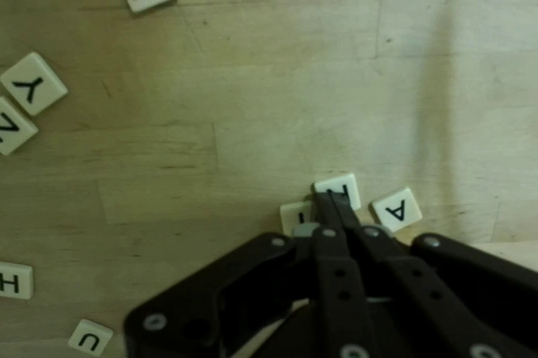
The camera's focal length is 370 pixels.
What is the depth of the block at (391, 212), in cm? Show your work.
Actual size ≈ 2.1 cm
Edge pixels: (376, 219), (416, 201)
Size in pixels = √((416 - 376)² + (219 - 201)²) = 44 px
Distance from the camera = focal length × actual size / size in pixels = 370 × 2.1 / 44 = 17.7 cm
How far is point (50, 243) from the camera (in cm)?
17.9
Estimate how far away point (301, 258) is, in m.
0.12
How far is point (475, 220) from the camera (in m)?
0.18
